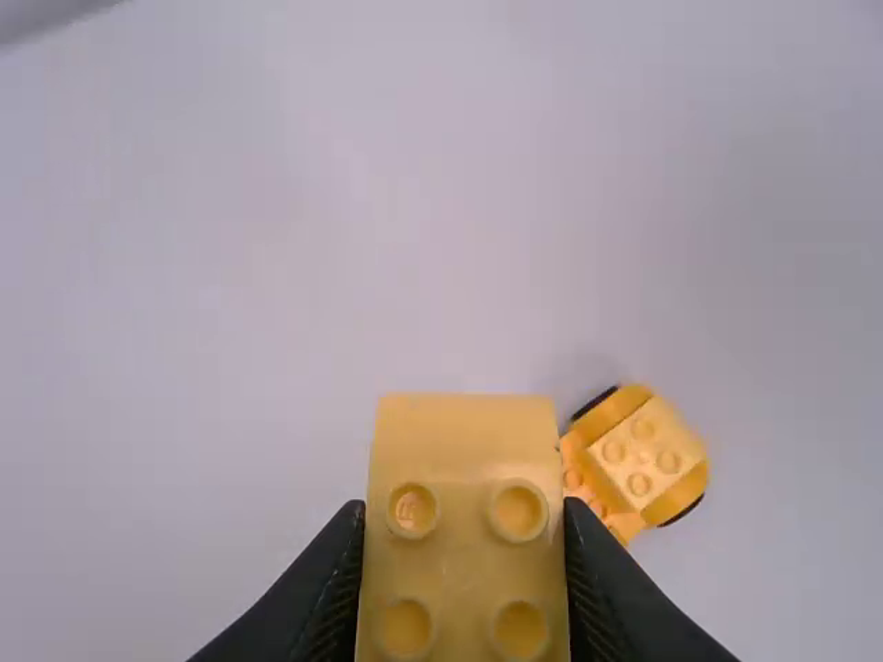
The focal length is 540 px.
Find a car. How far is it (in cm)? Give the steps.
Pixel: (643, 455)
Edges: (583, 407), (680, 516)
Size in the image = √((680 - 583)² + (516 - 407)²) = 146 px
Actual size ≈ 5.9 cm
Depth = focal length × actual size / size in the image = 540 × 5.9 / 146 = 21.8 cm
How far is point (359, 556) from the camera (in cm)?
8.3
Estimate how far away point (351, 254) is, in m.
0.289
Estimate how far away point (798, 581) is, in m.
0.242
